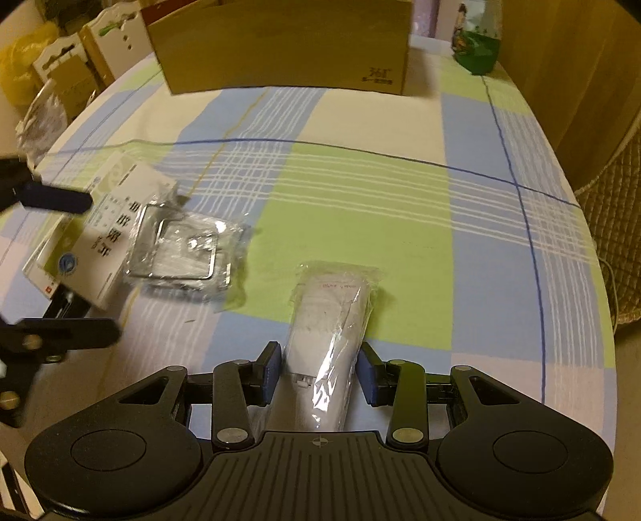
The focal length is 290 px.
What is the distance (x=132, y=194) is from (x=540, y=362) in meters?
0.326

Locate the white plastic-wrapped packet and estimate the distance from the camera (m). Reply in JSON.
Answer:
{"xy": [332, 320], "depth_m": 0.140}

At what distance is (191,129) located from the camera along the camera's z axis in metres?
0.297

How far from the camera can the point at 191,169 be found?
261mm

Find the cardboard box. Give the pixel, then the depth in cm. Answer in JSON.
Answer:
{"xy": [284, 43], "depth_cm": 27.2}

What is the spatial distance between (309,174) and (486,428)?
0.232 m

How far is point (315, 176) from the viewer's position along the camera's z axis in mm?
244

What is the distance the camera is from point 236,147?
0.271 metres

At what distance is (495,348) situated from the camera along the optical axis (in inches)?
6.56

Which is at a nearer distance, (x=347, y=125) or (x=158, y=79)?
(x=347, y=125)

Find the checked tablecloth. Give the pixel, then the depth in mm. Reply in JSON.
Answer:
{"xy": [360, 224], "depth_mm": 218}

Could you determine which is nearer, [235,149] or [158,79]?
[235,149]

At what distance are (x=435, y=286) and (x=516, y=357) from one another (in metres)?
0.076

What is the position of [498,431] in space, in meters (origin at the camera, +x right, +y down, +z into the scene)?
(0.040, 0.034, 0.052)

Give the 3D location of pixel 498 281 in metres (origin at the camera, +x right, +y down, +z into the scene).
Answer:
(0.129, 0.003, 0.189)

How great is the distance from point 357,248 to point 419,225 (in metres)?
0.053

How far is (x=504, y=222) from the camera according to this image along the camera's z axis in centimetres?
21.6

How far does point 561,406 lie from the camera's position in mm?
140

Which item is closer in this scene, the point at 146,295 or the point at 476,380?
the point at 476,380

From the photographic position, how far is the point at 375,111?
294mm
